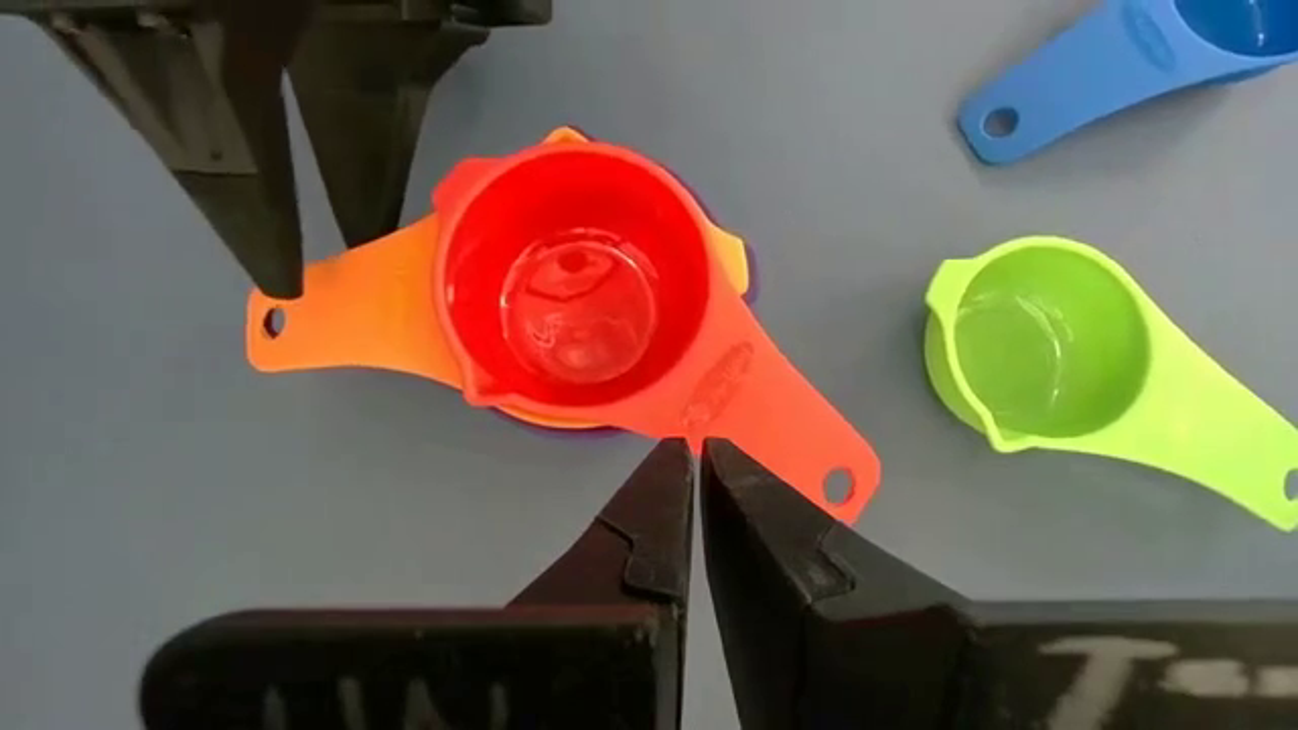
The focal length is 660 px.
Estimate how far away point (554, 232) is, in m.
0.18
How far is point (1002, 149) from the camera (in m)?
0.24
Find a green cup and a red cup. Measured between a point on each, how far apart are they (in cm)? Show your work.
Green cup: pixel (1069, 372), depth: about 22.4 cm
Red cup: pixel (605, 333), depth: about 18.5 cm
Gap in the image plane: about 15.7 cm
Depth gap = 22.4 - 18.5 = 3.9 cm
Distance = sqrt(gap in the image plane^2 + depth gap^2) = sqrt(15.7^2 + 3.9^2) = 16.2 cm
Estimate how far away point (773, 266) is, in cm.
24.1
